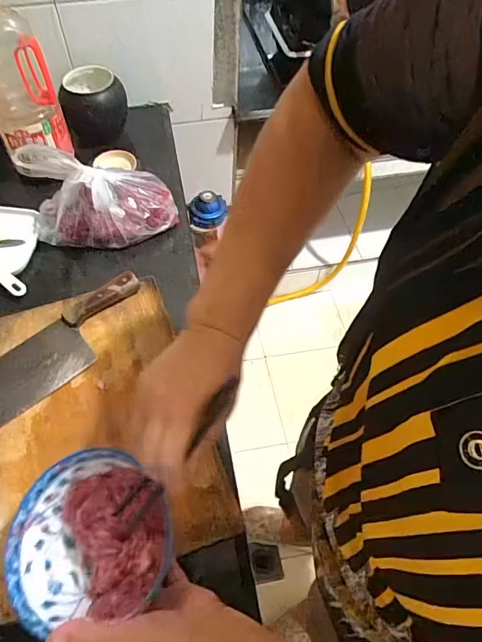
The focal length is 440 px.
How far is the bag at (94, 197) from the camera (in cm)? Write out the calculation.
Opposite edges: (13, 165), (177, 208)
Real size ≈ 26.3 cm
Size in the image = sqrt((177 - 13)^2 + (208 - 165)^2) = 170 px
Depth = focal length * real size / size in the image = 440 * 26.3 / 170 = 68.1 cm
